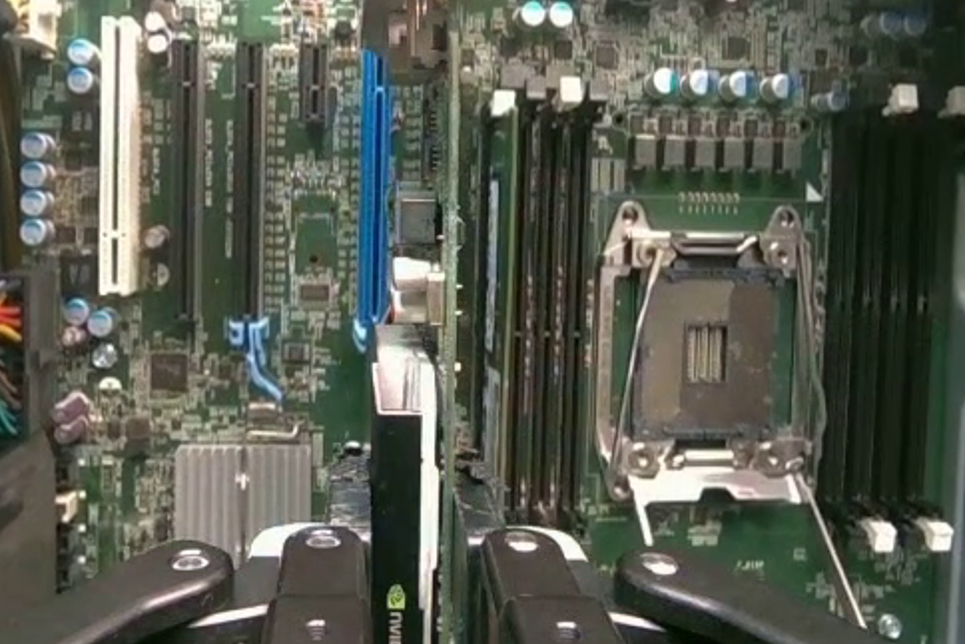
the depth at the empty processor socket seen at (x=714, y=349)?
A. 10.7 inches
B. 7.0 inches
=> A
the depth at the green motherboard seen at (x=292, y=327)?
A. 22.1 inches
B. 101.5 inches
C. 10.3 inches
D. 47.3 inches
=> C
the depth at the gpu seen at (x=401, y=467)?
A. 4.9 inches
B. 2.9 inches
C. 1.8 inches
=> A
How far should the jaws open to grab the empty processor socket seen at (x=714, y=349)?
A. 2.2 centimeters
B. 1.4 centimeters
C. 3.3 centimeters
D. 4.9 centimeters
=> D
